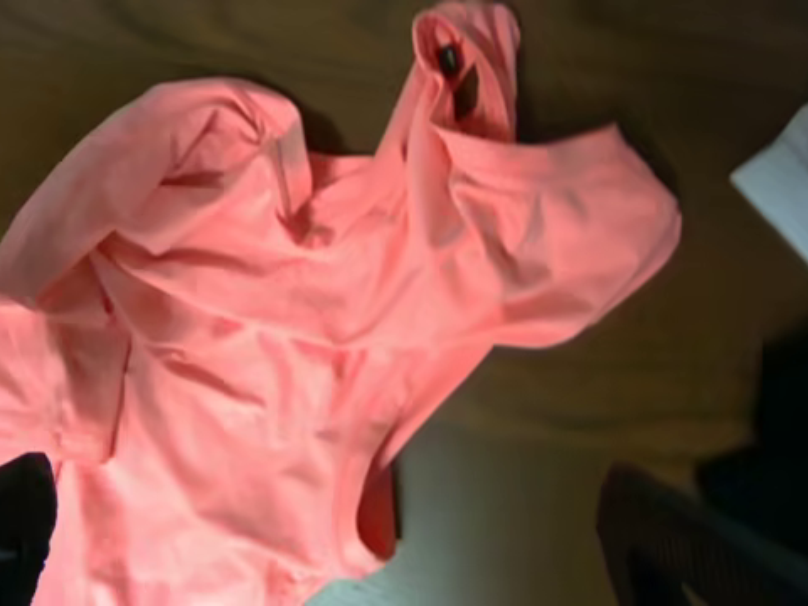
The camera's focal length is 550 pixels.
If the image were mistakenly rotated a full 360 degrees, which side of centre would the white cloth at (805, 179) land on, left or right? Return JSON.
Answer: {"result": "right"}
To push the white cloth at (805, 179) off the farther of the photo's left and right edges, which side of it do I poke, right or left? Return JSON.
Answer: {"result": "right"}
